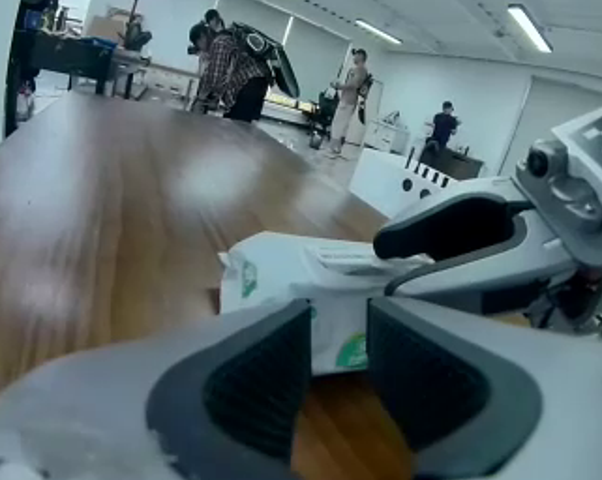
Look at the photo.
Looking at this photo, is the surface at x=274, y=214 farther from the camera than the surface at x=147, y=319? yes
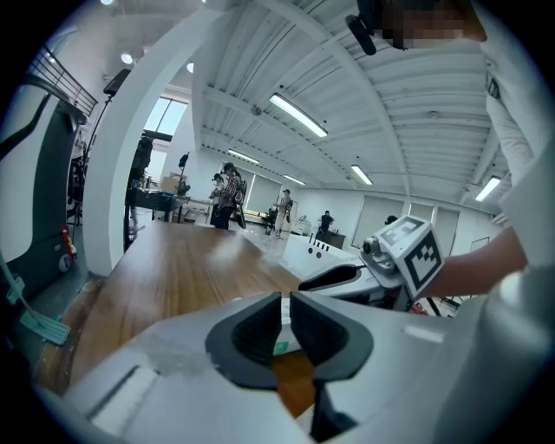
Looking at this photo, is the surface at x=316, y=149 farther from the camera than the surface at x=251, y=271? yes
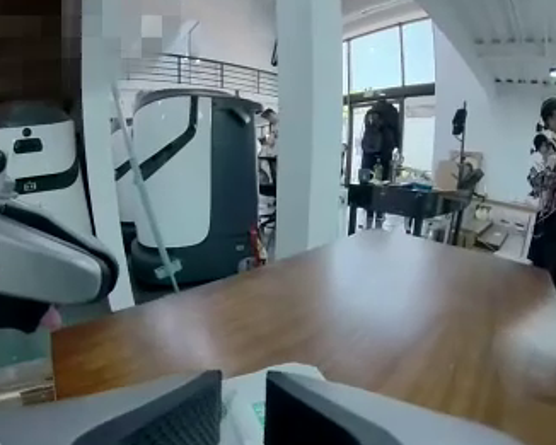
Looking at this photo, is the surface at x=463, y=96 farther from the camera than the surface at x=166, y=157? yes
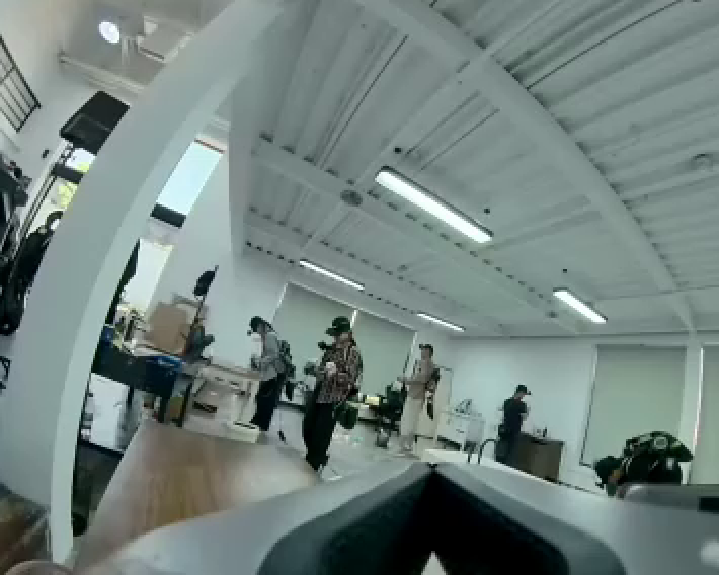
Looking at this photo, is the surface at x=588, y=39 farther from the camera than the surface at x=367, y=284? no
